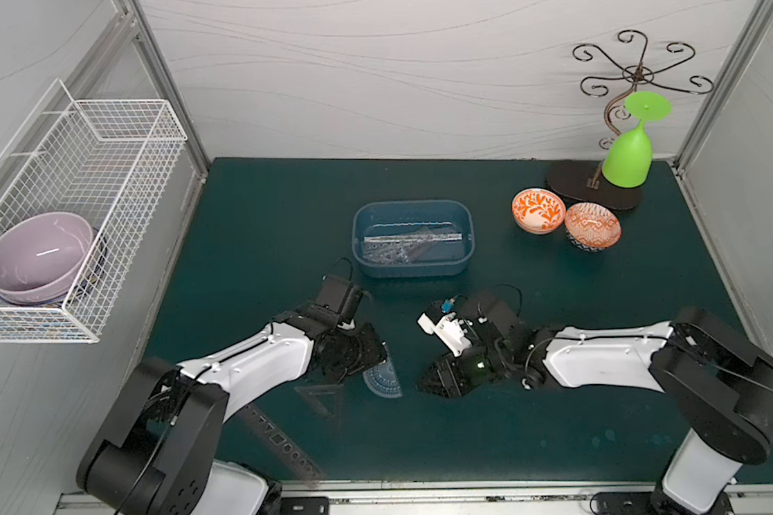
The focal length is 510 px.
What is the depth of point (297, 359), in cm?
62.3
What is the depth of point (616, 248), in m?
1.02
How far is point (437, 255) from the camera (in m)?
1.07
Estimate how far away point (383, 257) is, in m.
1.05
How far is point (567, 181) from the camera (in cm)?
118.9
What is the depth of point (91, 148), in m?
0.80
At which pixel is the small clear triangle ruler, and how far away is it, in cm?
(331, 405), 86.8 cm
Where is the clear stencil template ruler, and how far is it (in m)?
(401, 249), 1.064 m
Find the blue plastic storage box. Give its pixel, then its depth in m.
(391, 238), 1.080 m
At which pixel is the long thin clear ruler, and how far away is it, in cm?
(405, 238), 107.7 cm
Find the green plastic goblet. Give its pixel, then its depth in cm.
(629, 159), 92.8 cm
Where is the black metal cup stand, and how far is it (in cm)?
(583, 183), 117.3 cm
